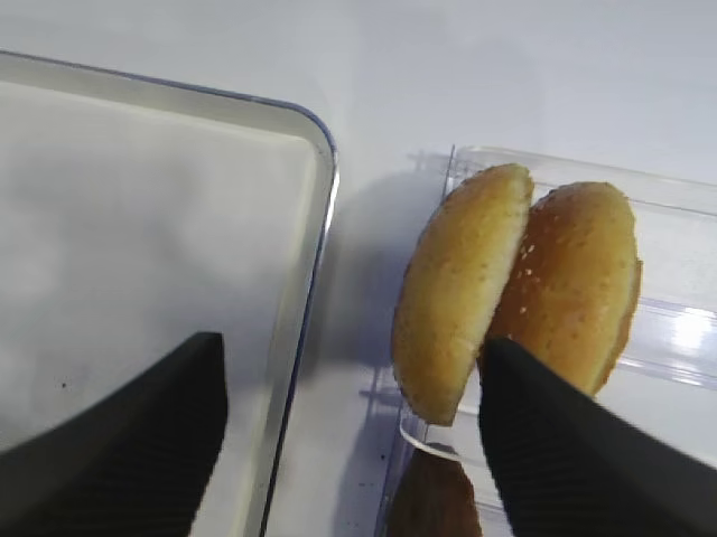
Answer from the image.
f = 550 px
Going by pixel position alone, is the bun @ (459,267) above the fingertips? Yes.
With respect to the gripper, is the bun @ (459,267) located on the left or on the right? In the photo, the bun @ (459,267) is found to the right of the gripper.
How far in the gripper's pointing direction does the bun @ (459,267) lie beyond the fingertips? Only counting the approach direction, the bun @ (459,267) is forward of the fingertip plane by 0.041 m.
